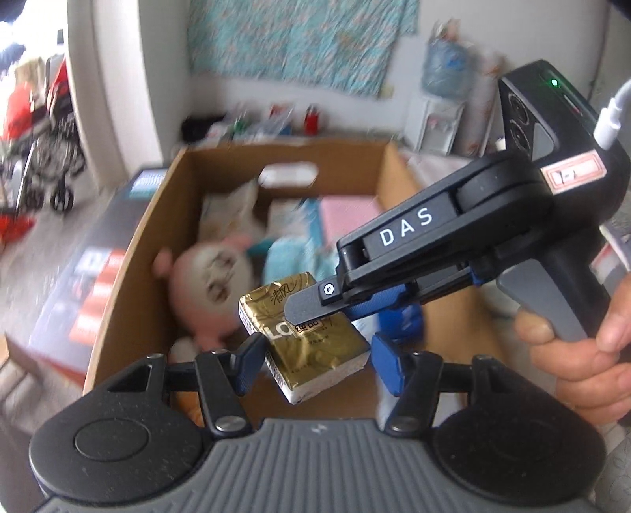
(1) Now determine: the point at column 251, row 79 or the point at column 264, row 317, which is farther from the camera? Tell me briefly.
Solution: The point at column 251, row 79 is the farther one.
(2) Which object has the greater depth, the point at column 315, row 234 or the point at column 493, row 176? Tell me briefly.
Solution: I think the point at column 315, row 234.
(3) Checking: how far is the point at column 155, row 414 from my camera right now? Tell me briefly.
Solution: Around 5.8 centimetres.
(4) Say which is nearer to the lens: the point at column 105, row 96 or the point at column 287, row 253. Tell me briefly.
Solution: It looks like the point at column 287, row 253 is nearer.
